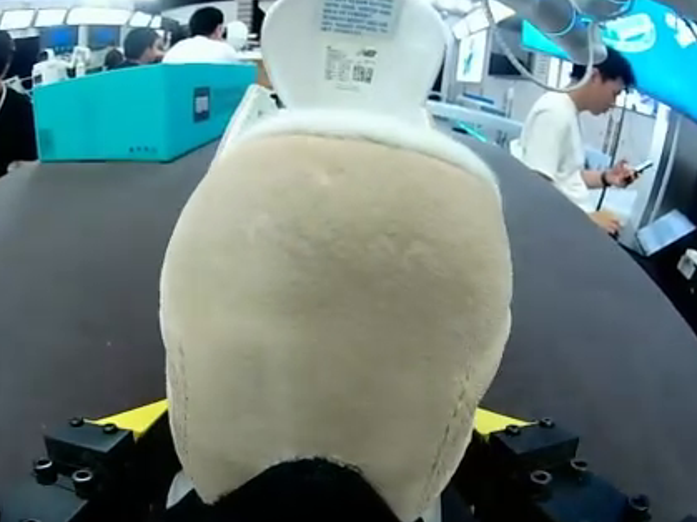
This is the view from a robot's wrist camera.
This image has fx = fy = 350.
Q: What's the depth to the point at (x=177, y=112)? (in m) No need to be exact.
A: About 0.41 meters
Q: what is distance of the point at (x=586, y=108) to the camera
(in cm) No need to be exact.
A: About 94 centimeters
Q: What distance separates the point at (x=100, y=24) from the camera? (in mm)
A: About 3638 millimeters
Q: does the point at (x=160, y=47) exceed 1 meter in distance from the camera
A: Yes
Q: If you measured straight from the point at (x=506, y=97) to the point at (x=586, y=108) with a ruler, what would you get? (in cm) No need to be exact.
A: About 451 centimeters
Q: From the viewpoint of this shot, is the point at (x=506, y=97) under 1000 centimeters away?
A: Yes
